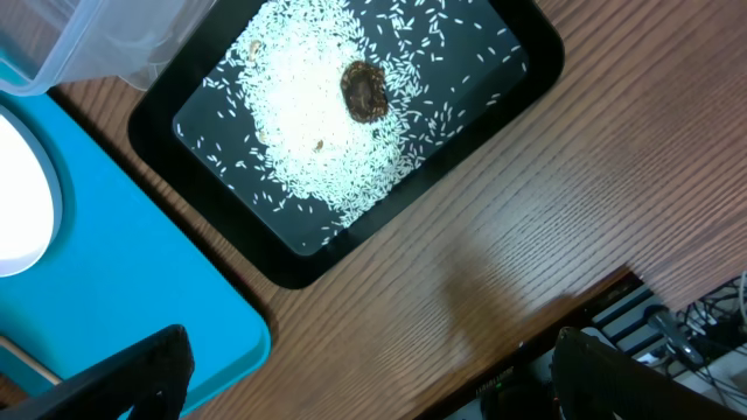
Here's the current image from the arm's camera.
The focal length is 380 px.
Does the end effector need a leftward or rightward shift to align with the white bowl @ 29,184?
Left.
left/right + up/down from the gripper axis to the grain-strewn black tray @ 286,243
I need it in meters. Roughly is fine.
Left by 0.08 meters; down by 0.10 meters.
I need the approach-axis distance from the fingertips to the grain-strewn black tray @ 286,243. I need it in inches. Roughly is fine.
Around 9 inches.
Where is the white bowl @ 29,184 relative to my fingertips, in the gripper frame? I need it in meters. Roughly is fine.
Left by 0.31 meters; down by 0.05 meters; forward by 0.25 meters.
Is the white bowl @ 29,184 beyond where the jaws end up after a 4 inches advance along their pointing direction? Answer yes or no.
Yes.
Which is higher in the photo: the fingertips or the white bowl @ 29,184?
The white bowl @ 29,184.
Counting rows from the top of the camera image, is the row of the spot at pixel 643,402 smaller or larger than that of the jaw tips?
Larger.
